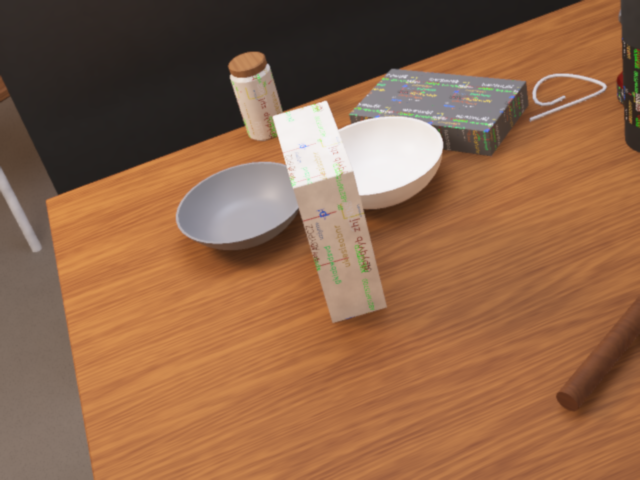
ok so the box near (449, 106) and point (25, 241), which one is further away from the camera in this shot
Tell me briefly.
Farther: point (25, 241)

ok so the bowl near (239, 206) and point (87, 65), which one is further away from the camera in this shot
Tell me briefly.
Farther: point (87, 65)

ok so point (234, 310) and point (265, 96), which one is further away from the camera in this shot
Tell me briefly.
Farther: point (265, 96)

ok so point (317, 123) and point (471, 149), which one is further away from the camera in this shot
Tell me briefly.
Farther: point (471, 149)

how far away is point (375, 300) from the camera in this shot
(Unit: metres) Tell me briefly.
1.11 m, roughly.

From point (234, 310), how far is the bowl near (239, 206)? (Unit: metres) Tell me briefly.
Approximately 0.22 m.

Distance between point (265, 96) and the box near (449, 106) please
(Unit: metres) Tell me briefly.
Just about 0.28 m.

